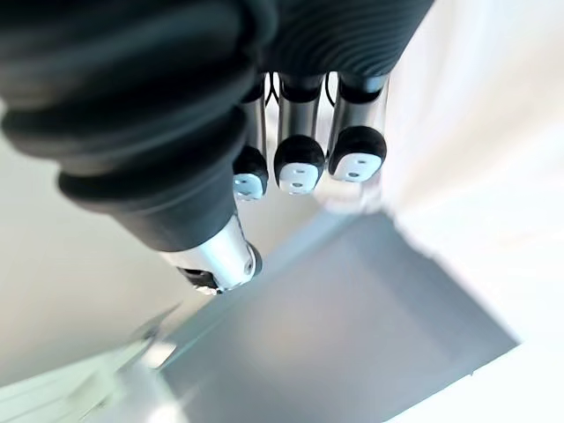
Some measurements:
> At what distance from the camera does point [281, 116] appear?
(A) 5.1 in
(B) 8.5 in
A
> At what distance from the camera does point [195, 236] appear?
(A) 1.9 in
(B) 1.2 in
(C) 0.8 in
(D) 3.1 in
D
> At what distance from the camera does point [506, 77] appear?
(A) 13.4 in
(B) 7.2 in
A
